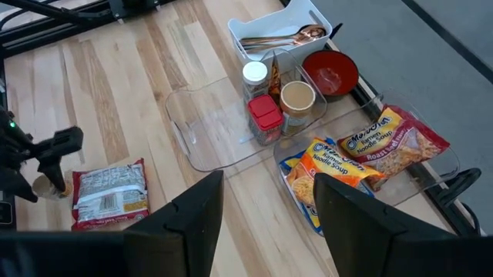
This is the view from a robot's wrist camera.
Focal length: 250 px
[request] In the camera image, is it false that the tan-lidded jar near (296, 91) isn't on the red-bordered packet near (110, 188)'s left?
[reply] no
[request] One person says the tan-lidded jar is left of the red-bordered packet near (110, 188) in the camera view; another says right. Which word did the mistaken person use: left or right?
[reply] left
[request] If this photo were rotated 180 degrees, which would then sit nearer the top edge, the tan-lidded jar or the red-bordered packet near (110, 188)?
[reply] the red-bordered packet
